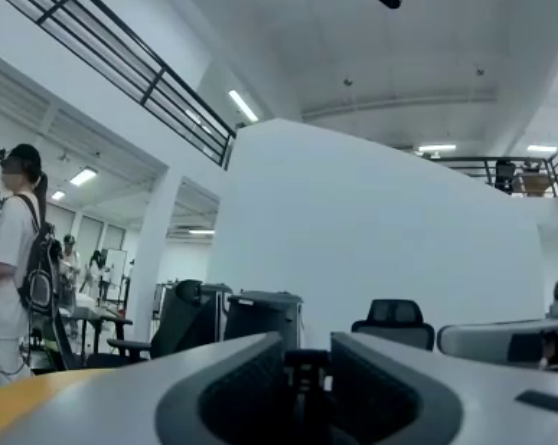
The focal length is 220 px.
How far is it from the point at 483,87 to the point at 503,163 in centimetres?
216.7

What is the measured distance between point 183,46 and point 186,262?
4470mm

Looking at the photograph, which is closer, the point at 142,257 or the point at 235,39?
the point at 142,257

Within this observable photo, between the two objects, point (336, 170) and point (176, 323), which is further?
point (336, 170)

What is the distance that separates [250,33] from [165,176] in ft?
11.43

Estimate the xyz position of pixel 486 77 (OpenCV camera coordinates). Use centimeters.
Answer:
(468.2, -352.1, 314.3)

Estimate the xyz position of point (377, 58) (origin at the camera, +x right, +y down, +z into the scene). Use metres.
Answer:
(2.032, -3.666, 3.820)

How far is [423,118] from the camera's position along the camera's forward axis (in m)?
4.97

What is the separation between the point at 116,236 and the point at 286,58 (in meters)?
5.78

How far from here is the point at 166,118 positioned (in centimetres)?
255.7

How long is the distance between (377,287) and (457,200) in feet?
4.16

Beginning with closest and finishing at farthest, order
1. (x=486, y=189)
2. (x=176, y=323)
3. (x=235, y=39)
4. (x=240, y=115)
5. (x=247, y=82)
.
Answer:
(x=176, y=323)
(x=486, y=189)
(x=235, y=39)
(x=247, y=82)
(x=240, y=115)

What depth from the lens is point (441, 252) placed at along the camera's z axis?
173.9 cm

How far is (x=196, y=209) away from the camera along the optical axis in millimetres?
4180

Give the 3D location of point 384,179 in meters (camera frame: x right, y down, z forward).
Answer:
(1.153, -0.490, 2.202)

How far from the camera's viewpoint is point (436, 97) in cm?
427.8

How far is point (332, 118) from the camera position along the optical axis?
5832 mm

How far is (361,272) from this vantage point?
1992mm

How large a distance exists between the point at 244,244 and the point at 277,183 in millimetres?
863

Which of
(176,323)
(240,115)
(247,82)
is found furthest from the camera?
(240,115)

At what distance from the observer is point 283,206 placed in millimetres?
2596

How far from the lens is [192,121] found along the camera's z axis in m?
2.81

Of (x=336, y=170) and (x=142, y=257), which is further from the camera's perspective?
(x=336, y=170)
